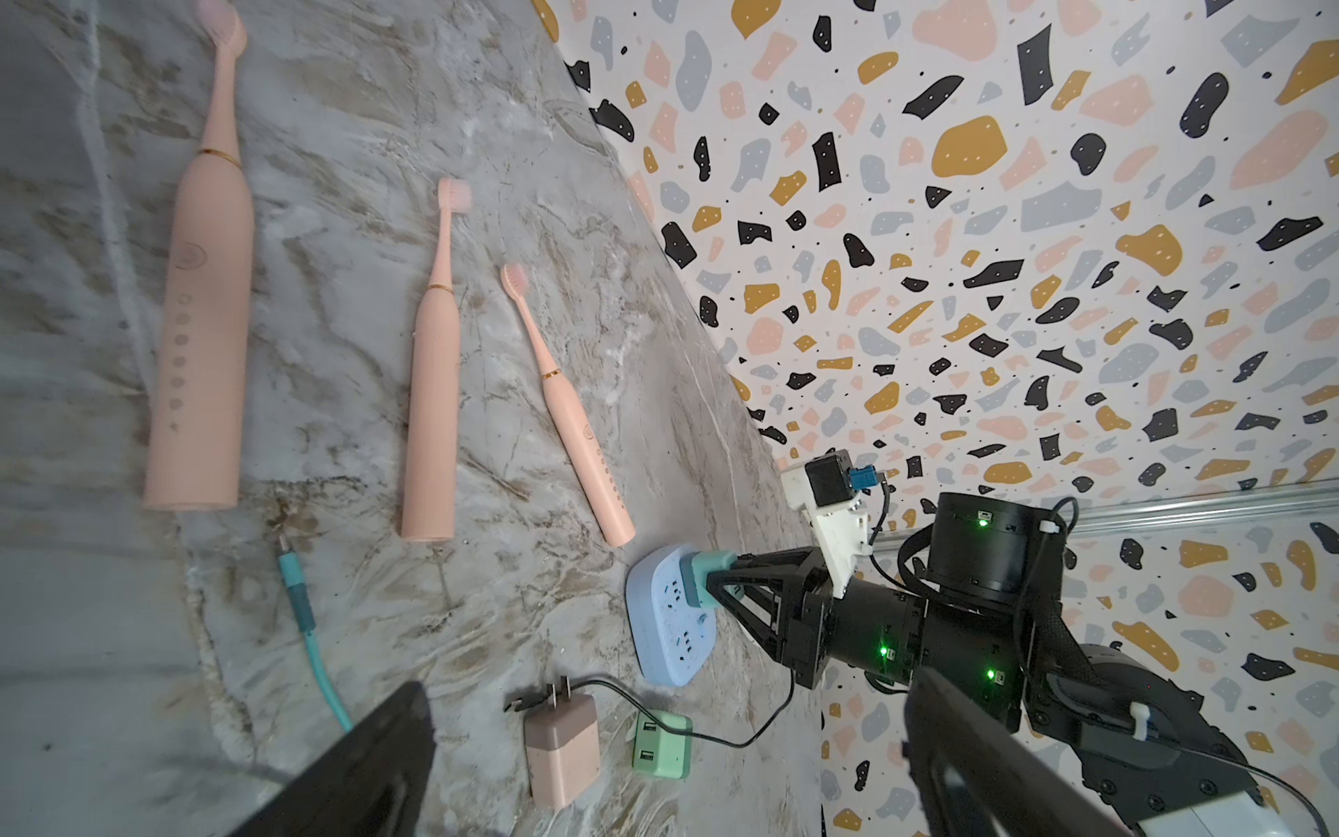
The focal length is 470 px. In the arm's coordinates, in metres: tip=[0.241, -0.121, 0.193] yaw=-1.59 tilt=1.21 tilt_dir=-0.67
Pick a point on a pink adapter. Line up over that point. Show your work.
Pink adapter: pixel (561, 753)
Spot straight below the gripper: (266, 668)
Gap right in the image ≈ 0.145 m
Gap up in the image ≈ -0.049 m
Image right, in the arm's axes = (cos(yaw), sin(yaw)) = (cos(-1.59), sin(-1.59)) = (-0.019, -1.000)
Image up, in the arm's axes = (-sin(yaw), cos(yaw)) = (1.000, -0.019)
Move = gap right · image right + gap up · image up = 0.145 · (-0.019, -1.000) + (-0.049) · (1.000, -0.019) = (-0.052, -0.144) m
Goal = tip + move = (0.241, -0.121) + (-0.052, -0.144) = (0.189, -0.265) m
Length of the move = √((-0.052)² + (-0.144)²) = 0.153 m
Lined up before moving (within 0.02 m)? 0.153 ≥ 0.02, so no
